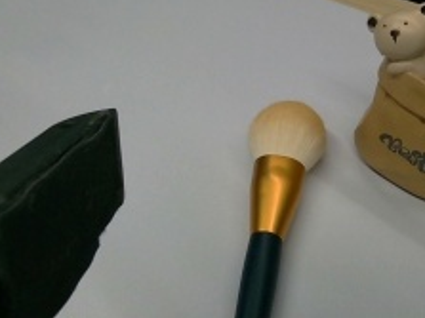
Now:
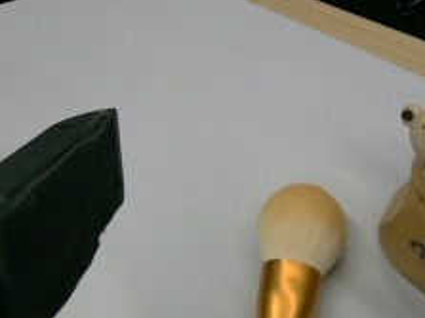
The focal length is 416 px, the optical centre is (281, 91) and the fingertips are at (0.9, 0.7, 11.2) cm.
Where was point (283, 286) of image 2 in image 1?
[271, 174]
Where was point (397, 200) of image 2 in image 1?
[369, 108]
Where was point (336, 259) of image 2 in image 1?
[317, 159]
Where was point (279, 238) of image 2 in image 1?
[267, 140]
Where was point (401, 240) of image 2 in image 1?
[371, 138]
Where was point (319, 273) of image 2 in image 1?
[302, 166]
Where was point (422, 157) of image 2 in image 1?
[385, 55]
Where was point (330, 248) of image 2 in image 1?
[312, 146]
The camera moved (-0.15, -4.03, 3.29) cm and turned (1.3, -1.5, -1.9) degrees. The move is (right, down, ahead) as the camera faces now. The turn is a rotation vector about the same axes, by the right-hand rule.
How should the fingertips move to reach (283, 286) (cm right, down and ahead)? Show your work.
In image 1: (271, 174)
Lens distortion: small
With the camera's turn undone = (271, 174) rotated by (-1.3, 1.5, 1.9) degrees = (279, 184)
Parallax in y = 184 − 286 = -102 px
Pixels from centre = 184 − 91 = 93 px
Depth = (focal length × move down − pixels from centre × move ahead) ÷ parallax = (416 × (-4.03) − 93 × 3.29) ÷ (-102) = (-1676.48 − 305.97) ÷ (-102) = -1982.45 ÷ (-102) = 19.4 cm
Right of the camera ≈ 0.1 cm
Down from the camera ≈ 9.3 cm
Offset = (right, down, depth) − fingertips = (0.1, 9.3, 19.4) − (0.9, 0.7, 11.2) = (-0.8, 8.6, 8.2) cm
Between the fingers? no
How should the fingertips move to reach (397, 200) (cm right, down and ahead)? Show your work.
In image 1: (369, 108)
Lens distortion: small
With the camera's turn undone = (369, 108) rotated by (-1.3, 1.5, 1.9) degrees = (380, 121)
Parallax in y = 121 − 200 = -79 px
Pixels from centre = 121 − 91 = 30 px
Depth = (focal length × move down − pixels from centre × move ahead) ÷ parallax = (416 × (-4.03) − 30 × 3.29) ÷ (-79) = (-1676.48 − 98.7) ÷ (-79) = -1775.18 ÷ (-79) = 22.5 cm
Right of the camera = (x − centre x) × depth ÷ focal length = (397 − 281) × 22.5 ÷ 416 = 6.3 cm
Down from the camera = (y − centre y) × depth ÷ focal length = (200 − 91) × 22.5 ÷ 416 = 5.9 cm
Offset = (right, down, depth) − fingertips = (6.3, 5.9, 22.5) − (0.9, 0.7, 11.2) = (5.4, 5.2, 11.3) cm
Between the fingers? no
